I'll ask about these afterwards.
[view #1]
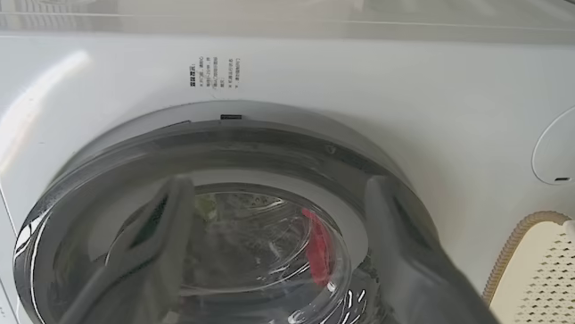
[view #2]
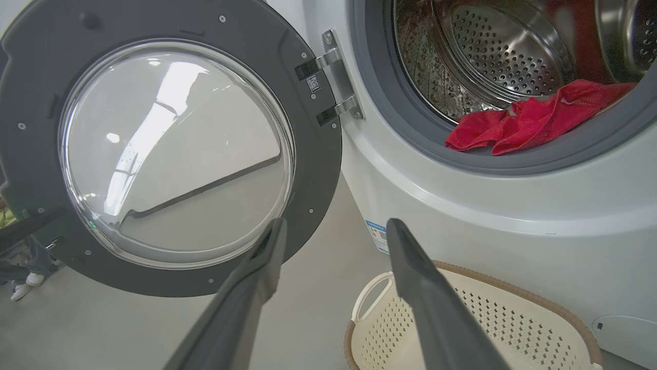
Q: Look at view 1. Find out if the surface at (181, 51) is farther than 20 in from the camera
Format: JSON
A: {"estimate": false}
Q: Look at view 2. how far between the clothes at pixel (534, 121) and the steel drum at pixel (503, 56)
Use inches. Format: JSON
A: {"estimate_in": 12.1}
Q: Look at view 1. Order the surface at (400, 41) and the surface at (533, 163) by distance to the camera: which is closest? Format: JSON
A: {"estimate": "surface at (400, 41)"}
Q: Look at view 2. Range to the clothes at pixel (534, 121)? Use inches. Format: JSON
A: {"estimate_in": 11.5}
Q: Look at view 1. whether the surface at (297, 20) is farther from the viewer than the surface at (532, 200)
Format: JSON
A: {"estimate": false}
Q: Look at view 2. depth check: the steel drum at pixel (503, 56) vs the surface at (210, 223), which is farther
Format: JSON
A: {"estimate": "steel drum at pixel (503, 56)"}
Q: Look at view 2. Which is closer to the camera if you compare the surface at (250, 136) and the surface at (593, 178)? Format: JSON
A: {"estimate": "surface at (593, 178)"}
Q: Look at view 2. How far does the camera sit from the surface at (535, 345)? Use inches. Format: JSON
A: {"estimate_in": 13.5}
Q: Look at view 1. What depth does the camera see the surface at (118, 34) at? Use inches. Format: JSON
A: {"estimate_in": 14.0}
